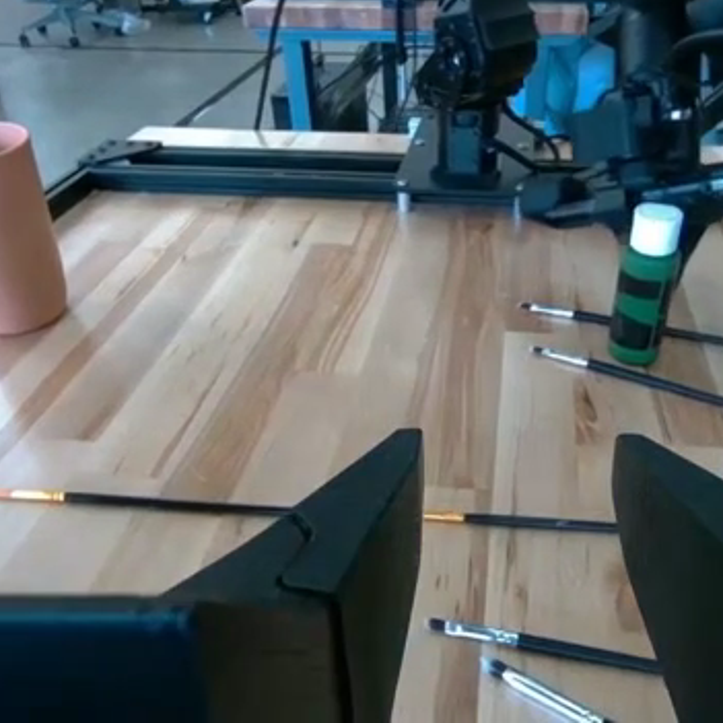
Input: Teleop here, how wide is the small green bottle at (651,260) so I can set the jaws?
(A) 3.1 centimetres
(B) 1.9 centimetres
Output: (A)
